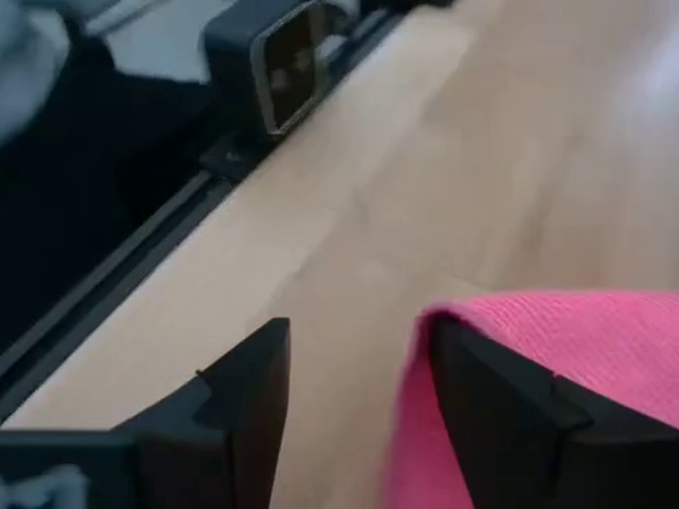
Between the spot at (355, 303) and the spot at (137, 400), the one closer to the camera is the spot at (137, 400).
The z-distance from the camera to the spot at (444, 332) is 4 in.
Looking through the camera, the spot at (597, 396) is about 3 in away.
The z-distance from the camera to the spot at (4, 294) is 14 in.
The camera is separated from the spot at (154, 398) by 5 in.
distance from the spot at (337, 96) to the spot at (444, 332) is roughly 6 in
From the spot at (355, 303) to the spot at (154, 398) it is 3 in.
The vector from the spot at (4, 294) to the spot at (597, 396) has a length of 16 in.
